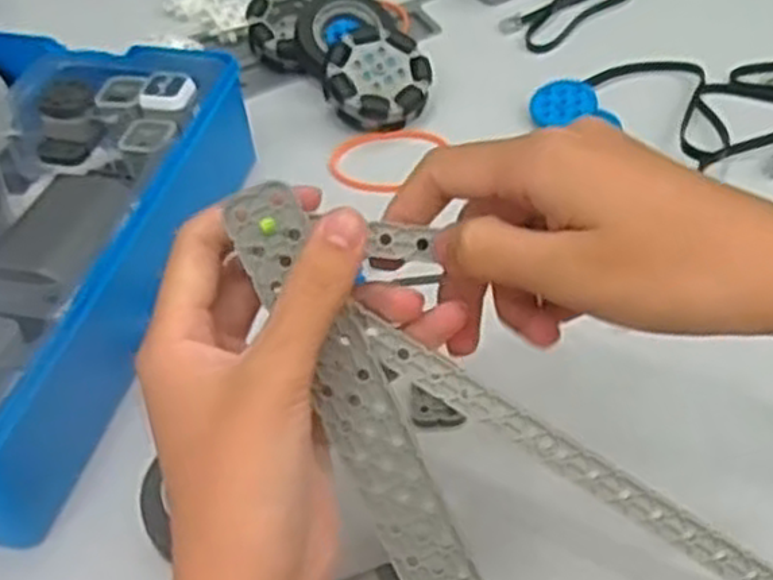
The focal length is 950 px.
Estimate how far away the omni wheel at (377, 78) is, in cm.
56.6
